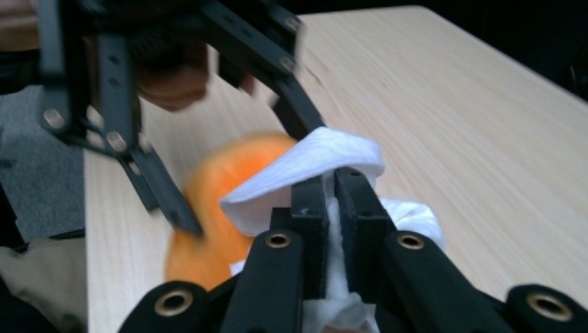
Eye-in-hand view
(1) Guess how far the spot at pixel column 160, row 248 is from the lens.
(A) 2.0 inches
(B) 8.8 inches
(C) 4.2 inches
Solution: B
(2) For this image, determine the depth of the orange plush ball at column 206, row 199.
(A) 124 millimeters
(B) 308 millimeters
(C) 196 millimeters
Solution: A
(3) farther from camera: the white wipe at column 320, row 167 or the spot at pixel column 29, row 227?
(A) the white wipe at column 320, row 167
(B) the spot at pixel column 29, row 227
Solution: B
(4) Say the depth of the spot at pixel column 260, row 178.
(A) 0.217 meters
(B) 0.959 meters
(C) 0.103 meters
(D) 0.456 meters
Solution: C
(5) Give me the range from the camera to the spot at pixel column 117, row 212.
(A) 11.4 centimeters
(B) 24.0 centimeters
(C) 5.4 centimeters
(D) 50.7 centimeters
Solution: B
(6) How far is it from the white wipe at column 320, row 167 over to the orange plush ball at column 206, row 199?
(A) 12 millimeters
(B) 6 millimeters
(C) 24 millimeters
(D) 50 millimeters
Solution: D
